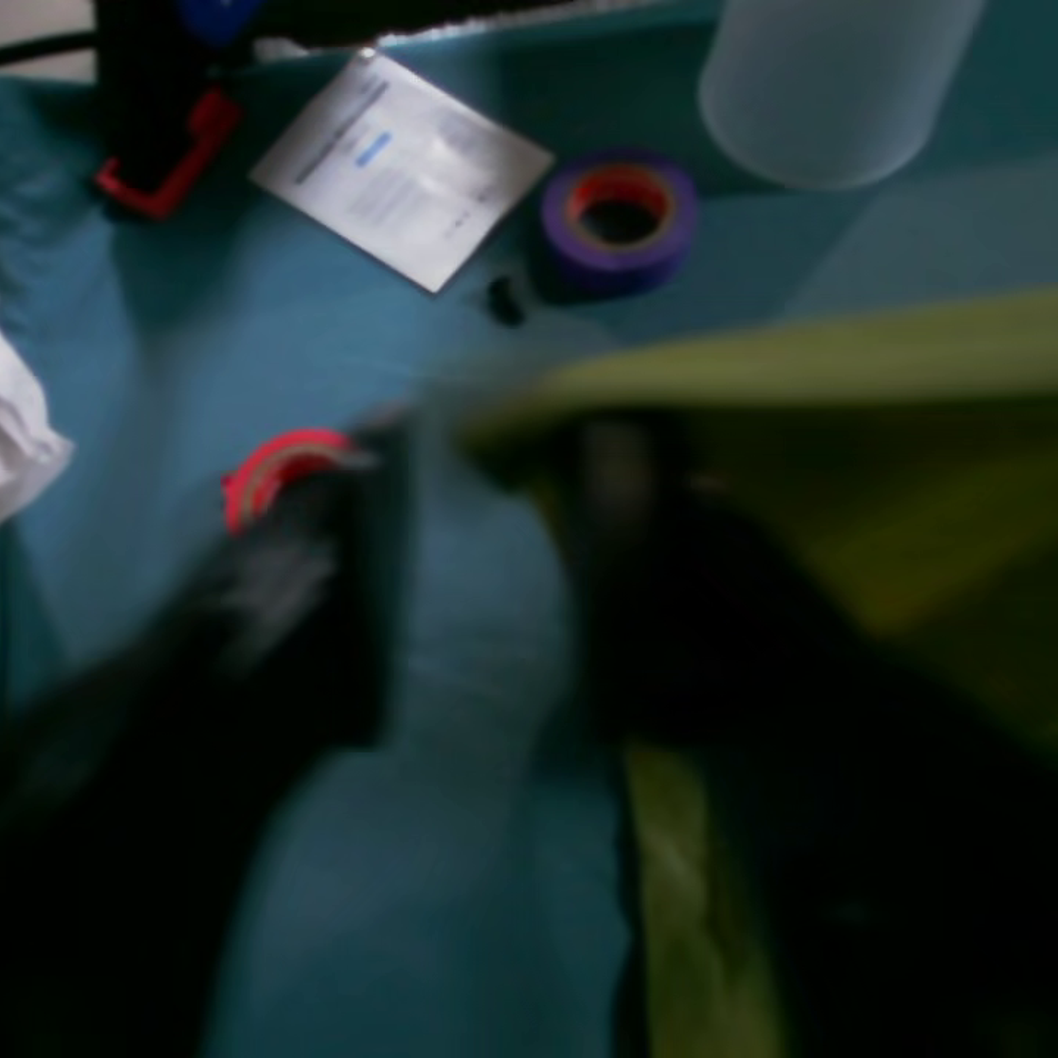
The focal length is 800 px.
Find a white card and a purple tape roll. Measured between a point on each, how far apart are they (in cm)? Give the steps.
White card: pixel (394, 163), depth ~ 30.4 cm
Purple tape roll: pixel (616, 196), depth ~ 28.3 cm
Offset in the image plane ~ 8.5 cm
Depth offset = 30.4 - 28.3 = 2.1 cm
Total distance = sqrt(offset in the image plane**2 + depth offset**2) = sqrt(8.5**2 + 2.1**2) = 8.8 cm
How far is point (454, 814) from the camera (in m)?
0.221
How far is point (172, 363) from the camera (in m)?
0.281
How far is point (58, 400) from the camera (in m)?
0.278
